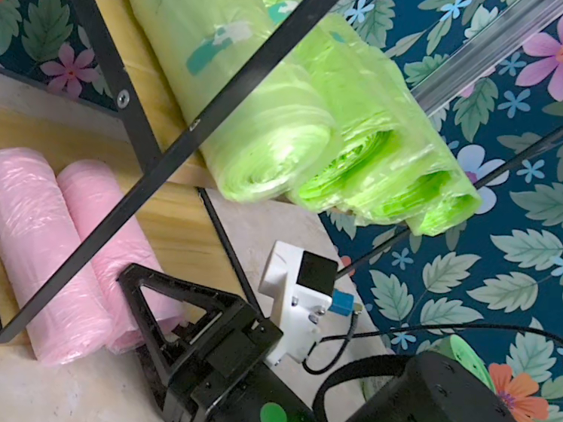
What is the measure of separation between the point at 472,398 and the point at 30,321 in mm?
222

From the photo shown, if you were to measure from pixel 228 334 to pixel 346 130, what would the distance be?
4.43 inches

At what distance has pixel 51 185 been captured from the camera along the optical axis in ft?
1.033

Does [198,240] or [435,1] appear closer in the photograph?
[198,240]

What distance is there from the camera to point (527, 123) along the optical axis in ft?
2.566

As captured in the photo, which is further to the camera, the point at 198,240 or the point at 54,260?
the point at 198,240

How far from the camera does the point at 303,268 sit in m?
0.325

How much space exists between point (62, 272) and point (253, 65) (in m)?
0.132

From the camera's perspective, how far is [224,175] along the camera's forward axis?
0.217 m

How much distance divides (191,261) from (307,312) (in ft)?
0.611

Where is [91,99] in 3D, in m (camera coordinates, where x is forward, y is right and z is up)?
(0.547, -0.214, 0.119)

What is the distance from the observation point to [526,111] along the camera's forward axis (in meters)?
0.784

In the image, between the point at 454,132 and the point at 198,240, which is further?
the point at 454,132

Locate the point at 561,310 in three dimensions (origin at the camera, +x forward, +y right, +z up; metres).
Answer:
(0.724, 0.315, -0.117)

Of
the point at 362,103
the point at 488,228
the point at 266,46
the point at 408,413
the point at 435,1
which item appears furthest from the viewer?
the point at 488,228

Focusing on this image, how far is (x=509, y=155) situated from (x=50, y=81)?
595mm

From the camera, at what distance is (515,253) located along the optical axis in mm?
760

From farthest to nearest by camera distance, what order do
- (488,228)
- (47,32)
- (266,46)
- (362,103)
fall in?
(488,228), (47,32), (362,103), (266,46)

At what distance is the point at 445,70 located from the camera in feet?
2.654

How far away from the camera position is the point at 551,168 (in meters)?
0.757

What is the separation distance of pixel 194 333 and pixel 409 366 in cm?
10.6

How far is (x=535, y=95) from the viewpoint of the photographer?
78.3 cm

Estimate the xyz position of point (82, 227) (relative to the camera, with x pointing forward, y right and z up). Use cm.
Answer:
(32.1, -13.4, -0.9)
